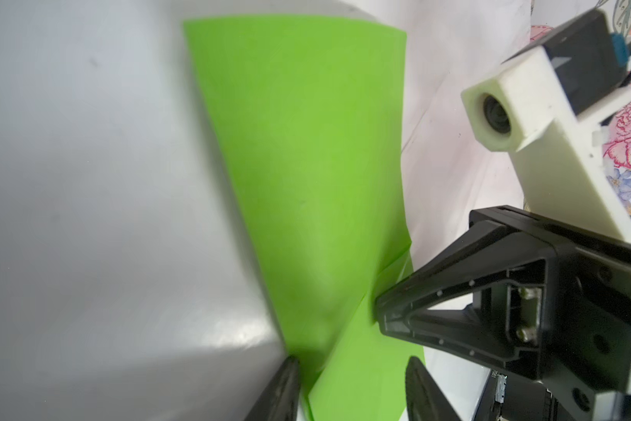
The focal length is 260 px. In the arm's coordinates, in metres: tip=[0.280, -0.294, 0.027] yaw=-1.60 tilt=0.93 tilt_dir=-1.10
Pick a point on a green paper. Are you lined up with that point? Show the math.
Green paper: at (301, 79)
Spot straight below the gripper: (316, 358)
Offset right in the image ≈ -0.018 m
Offset up in the image ≈ 0.093 m
Image right, in the arm's axes = (cos(yaw), sin(yaw)) = (cos(-1.60), sin(-1.60)) = (-0.029, -1.000)
Image up, in the arm's axes = (-sin(yaw), cos(yaw)) = (1.000, -0.029)
Move = offset right · image right + offset up · image up = -0.018 · (-0.029, -1.000) + 0.093 · (1.000, -0.029) = (0.094, 0.015) m
New position = tip + move = (0.280, -0.294) + (0.094, 0.015) = (0.374, -0.279) m
Length of the move = √(0.094² + 0.015²) = 0.095 m
Lined up (within 0.02 m)? 0.095 ≥ 0.02, so no
